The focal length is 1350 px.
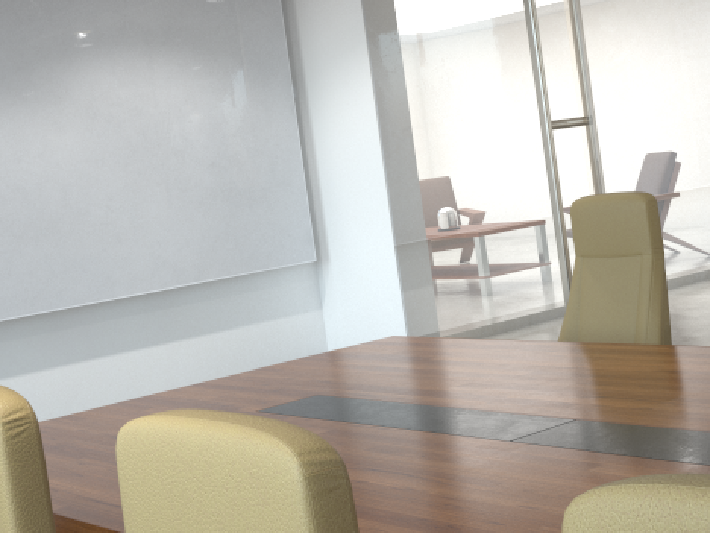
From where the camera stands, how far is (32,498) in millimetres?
2136

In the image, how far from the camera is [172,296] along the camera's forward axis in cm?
961

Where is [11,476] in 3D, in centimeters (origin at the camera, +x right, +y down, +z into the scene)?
(-53, 32, 211)

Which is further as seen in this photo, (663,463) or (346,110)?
(346,110)

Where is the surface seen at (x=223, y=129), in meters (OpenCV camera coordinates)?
(-0.95, -0.99, 9.65)

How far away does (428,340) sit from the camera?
5690mm

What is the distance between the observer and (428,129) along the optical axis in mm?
9080

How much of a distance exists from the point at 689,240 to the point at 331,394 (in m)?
3.47

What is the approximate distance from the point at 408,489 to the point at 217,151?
660 cm

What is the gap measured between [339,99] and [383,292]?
145 cm

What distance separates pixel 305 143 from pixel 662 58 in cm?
349

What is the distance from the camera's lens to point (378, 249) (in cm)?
976

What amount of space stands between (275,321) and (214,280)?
0.75m

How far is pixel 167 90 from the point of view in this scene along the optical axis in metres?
9.37

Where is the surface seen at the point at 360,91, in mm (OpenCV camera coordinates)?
(38, -1259, 9645)

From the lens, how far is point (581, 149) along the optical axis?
8.04m

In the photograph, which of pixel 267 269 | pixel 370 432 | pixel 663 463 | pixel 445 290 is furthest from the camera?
pixel 267 269

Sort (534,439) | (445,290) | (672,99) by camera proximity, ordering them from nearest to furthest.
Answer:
(534,439) < (672,99) < (445,290)

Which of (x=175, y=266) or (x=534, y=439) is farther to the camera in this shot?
(x=175, y=266)

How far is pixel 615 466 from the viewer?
3.21 m

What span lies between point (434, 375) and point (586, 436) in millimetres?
1290

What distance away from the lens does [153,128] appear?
30.5 ft

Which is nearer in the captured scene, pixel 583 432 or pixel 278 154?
pixel 583 432
